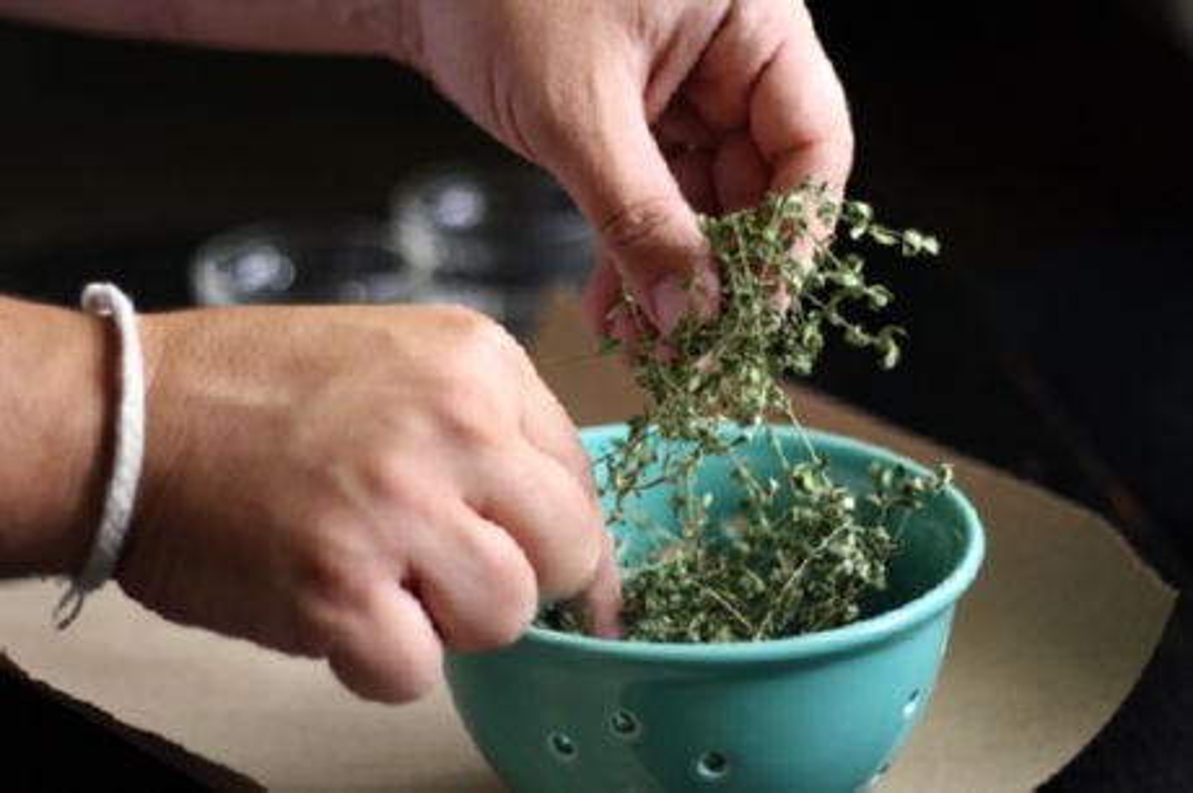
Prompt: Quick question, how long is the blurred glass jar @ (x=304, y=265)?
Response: Approximately 3 inches.

